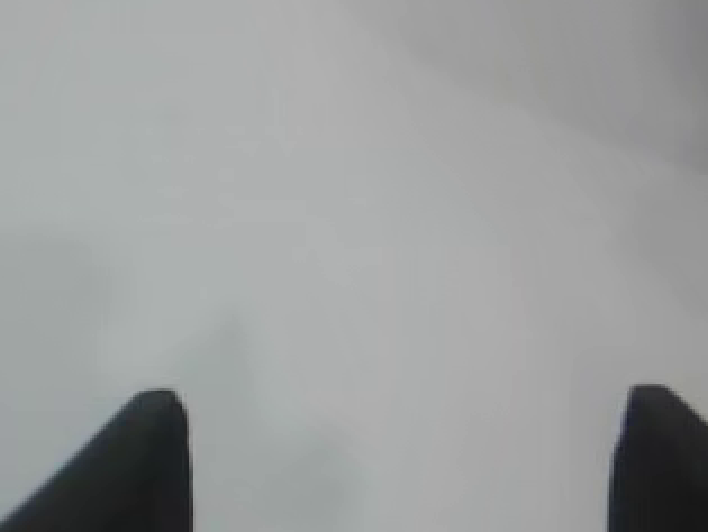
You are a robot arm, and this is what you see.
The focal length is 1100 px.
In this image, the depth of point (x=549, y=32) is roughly 502 mm.
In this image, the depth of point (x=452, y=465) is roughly 397 mm.
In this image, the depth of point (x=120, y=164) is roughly 483 mm.
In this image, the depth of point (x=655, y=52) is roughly 490 mm.
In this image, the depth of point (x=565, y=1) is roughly 513 mm.
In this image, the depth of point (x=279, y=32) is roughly 517 mm.
